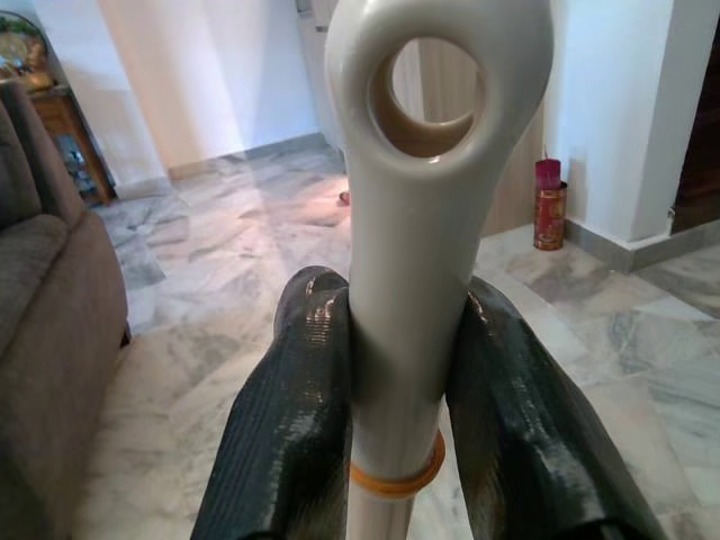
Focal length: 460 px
The depth at the white plastic broom handle at (417, 293) is 0.071 m.
Measured in 3D, the distance from pixel (379, 385) to the white plastic broom handle at (417, 293) is 0.022 m.
The estimated depth of pixel (41, 320) from the camera is 0.912 m.
Compared with pixel (452, 194), pixel (362, 412) is farther from the lens by 0.026 m.
The z-distance from the camera to pixel (379, 385) is 0.083 m.
